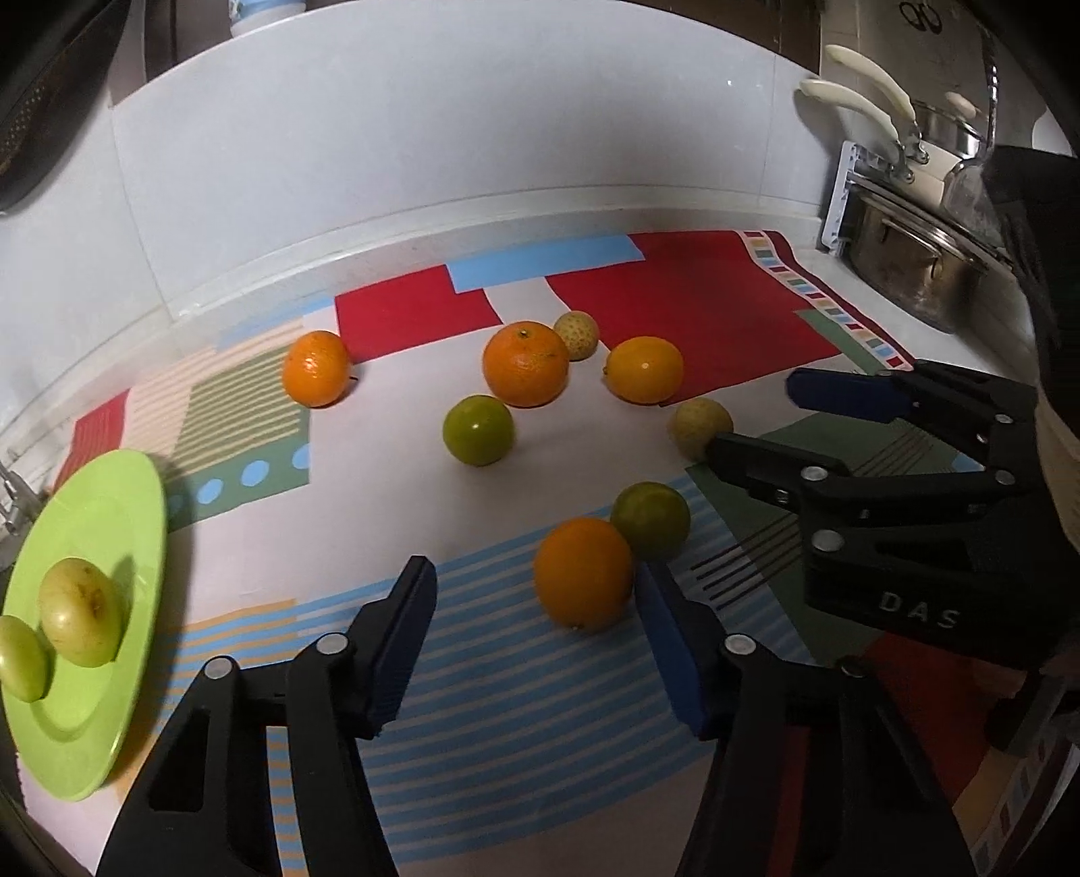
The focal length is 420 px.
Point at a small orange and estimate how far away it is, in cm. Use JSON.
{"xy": [526, 360], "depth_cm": 17.9}
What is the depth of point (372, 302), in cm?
26.1
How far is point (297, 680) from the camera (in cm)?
6.1
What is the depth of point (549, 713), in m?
0.110
